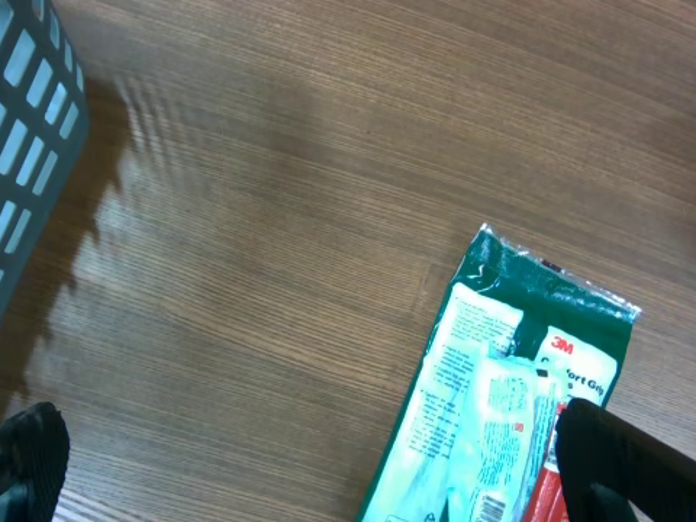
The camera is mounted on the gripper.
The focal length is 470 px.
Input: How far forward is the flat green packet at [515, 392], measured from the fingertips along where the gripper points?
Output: around 15.0 centimetres
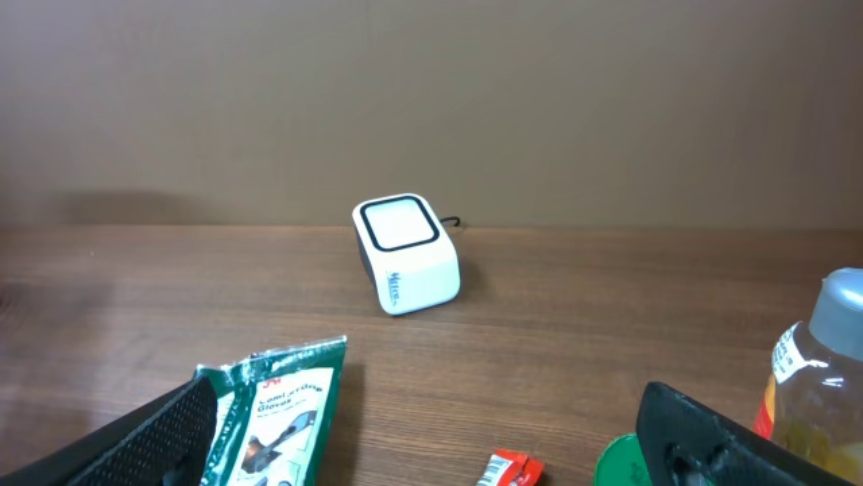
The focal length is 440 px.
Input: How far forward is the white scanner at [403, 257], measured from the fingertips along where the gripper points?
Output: around 32.5 centimetres
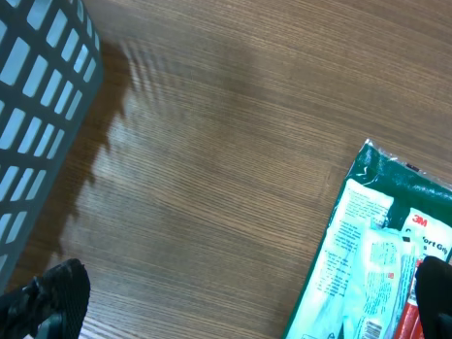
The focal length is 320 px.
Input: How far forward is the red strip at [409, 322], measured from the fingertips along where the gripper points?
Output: around 11.8 centimetres
